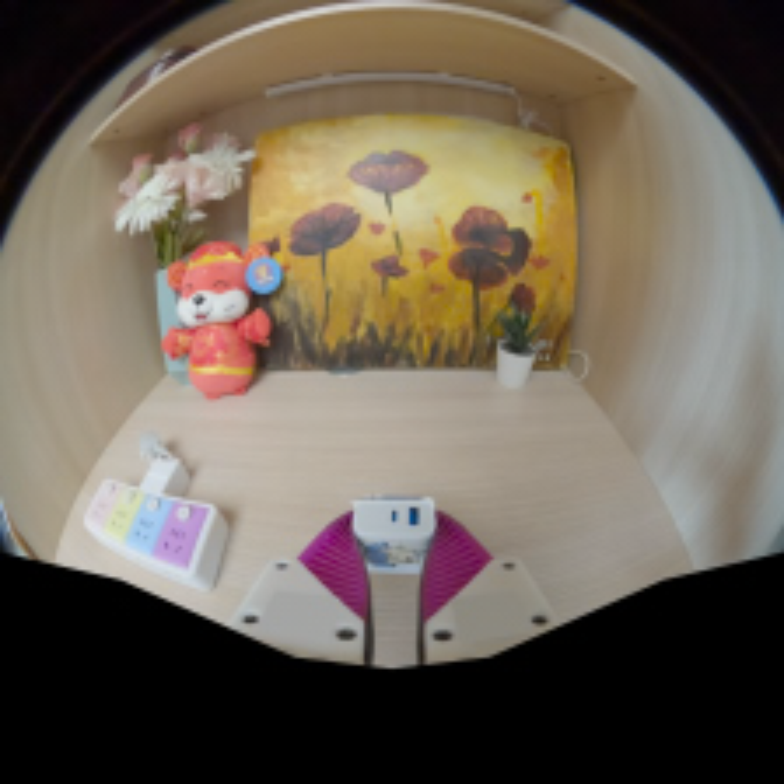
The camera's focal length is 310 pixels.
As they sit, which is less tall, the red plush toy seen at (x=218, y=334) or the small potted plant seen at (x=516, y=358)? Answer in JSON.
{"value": "small potted plant"}
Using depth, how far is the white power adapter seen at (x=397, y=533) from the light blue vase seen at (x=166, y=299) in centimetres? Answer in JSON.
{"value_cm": 47.4}
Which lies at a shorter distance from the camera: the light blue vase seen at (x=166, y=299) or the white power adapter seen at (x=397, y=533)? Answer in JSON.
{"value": "white power adapter"}
